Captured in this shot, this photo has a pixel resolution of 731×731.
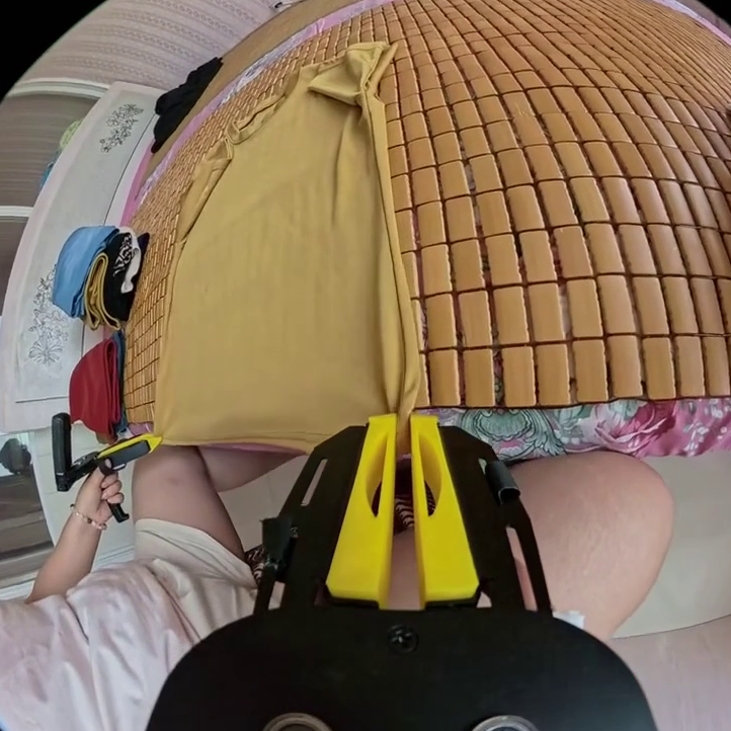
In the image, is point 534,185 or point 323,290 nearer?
point 534,185

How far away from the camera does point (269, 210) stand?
32.1 centimetres

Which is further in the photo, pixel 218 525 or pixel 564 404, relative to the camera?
pixel 218 525

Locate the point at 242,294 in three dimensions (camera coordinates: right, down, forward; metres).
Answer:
(-0.150, -0.089, 0.333)

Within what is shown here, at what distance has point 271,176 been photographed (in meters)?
0.345

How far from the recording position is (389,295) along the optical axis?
22.1 cm

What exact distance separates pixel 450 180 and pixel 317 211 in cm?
13.2

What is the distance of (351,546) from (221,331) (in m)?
0.362

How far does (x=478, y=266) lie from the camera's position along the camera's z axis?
0.636ft

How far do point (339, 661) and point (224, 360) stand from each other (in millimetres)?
367

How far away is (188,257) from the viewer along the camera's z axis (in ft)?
1.495

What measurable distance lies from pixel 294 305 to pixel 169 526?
429mm

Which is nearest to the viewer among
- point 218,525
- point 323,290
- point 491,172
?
point 491,172

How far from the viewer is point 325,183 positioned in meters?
0.271

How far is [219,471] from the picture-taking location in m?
0.601

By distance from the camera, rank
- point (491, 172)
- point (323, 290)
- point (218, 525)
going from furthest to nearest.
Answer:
point (218, 525) > point (323, 290) > point (491, 172)

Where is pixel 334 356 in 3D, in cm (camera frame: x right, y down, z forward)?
(-2.7, -0.8, 25.3)

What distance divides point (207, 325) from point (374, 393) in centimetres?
29.1

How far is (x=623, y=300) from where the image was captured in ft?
0.452

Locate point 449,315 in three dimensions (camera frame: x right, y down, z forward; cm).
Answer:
(6.0, -3.8, 20.4)

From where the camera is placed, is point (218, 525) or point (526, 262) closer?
point (526, 262)

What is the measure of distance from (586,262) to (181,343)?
0.534 metres

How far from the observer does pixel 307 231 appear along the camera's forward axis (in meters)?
0.278
